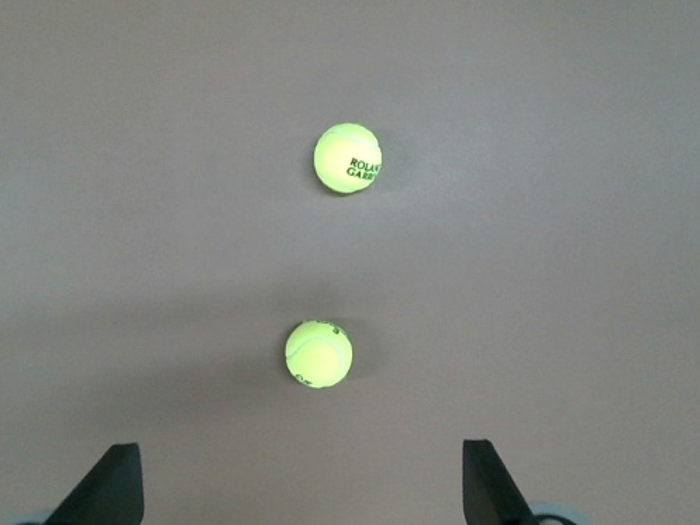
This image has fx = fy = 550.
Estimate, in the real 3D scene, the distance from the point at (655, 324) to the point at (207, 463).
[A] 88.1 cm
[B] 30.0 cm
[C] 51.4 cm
[C]
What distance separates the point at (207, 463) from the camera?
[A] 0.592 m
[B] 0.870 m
[A]
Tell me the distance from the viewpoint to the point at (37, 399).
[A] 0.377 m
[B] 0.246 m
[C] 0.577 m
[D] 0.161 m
[C]
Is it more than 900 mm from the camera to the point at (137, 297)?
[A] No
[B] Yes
[A]
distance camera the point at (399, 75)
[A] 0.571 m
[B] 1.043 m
[A]
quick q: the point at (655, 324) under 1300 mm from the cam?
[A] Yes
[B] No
[A]
